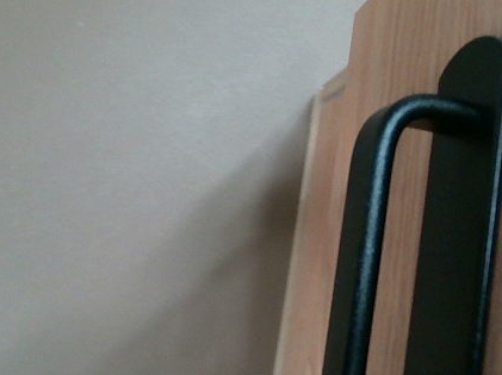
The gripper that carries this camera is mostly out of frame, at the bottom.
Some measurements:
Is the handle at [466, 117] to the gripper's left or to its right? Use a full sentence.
From the hand's current position, the handle at [466, 117] is to the right.

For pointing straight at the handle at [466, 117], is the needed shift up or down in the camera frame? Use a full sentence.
For the jaws to point directly at the handle at [466, 117], the camera frame direction is up.

